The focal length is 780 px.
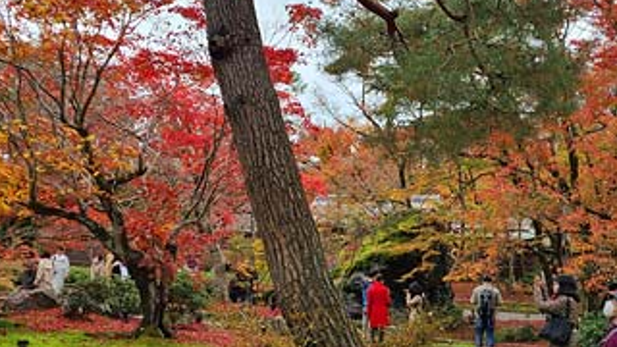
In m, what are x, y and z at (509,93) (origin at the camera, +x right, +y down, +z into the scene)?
(2.32, -0.92, 8.87)

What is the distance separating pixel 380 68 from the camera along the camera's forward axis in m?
9.94

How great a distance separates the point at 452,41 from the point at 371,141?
4.94 meters

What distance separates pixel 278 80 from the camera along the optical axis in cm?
1339

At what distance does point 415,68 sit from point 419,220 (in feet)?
38.2

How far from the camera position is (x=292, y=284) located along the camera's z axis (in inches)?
274

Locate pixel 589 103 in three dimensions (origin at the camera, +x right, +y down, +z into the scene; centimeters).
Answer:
(510, -128, 1395)

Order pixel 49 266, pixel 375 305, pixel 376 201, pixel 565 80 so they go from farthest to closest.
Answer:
pixel 376 201, pixel 49 266, pixel 375 305, pixel 565 80

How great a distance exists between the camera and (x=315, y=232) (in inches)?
280

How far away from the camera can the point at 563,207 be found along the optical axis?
15.0 metres

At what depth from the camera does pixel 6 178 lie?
5.13m

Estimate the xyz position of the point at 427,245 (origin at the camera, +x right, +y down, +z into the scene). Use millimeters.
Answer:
(2936, 1782, 19135)

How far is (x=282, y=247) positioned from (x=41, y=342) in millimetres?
8111

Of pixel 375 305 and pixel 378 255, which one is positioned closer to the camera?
pixel 375 305

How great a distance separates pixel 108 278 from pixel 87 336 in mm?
4405

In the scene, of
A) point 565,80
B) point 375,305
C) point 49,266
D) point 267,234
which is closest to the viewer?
point 267,234

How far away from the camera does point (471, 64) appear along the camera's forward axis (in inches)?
344

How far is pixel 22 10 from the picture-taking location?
655 centimetres

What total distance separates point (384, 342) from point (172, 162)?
1050 cm

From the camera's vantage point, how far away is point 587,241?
14482 millimetres

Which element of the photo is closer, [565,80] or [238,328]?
[238,328]

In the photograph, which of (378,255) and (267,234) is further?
(378,255)

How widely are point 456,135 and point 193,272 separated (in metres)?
11.3
